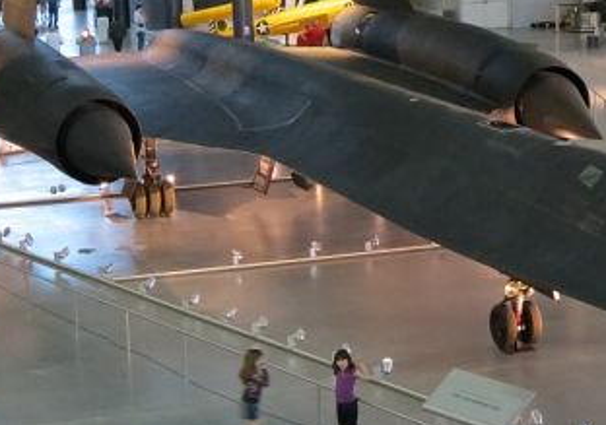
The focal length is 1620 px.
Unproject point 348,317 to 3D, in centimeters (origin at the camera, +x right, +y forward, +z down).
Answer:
(47, 1670, 108)

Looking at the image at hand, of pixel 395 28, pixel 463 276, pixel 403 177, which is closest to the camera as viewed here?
pixel 403 177

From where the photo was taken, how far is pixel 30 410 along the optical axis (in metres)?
14.1

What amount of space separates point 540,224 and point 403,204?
1.91 m

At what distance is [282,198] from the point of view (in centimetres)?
2290

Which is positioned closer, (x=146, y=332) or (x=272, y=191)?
(x=146, y=332)

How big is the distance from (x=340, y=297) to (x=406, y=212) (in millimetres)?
3042

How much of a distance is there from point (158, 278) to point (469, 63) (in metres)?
5.06

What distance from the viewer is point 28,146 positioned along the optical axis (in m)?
17.4

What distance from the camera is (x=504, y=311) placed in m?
15.1

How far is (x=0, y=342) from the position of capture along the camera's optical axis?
1629 cm

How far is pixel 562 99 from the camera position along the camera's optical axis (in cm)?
1945

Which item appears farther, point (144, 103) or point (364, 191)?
point (144, 103)

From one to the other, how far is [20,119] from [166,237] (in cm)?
350

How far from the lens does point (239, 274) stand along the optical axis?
733 inches

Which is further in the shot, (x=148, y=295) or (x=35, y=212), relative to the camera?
(x=35, y=212)

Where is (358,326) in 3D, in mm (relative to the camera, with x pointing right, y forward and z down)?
(558, 16328, 1157)

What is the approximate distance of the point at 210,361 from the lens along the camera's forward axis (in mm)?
15362

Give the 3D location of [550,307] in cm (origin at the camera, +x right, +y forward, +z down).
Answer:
(258, 1673, 99)

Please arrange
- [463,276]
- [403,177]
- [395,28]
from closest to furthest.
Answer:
[403,177], [463,276], [395,28]

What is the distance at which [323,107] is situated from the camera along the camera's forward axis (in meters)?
17.9

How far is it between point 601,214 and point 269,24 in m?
24.5

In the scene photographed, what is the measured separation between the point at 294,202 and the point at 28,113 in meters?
5.79
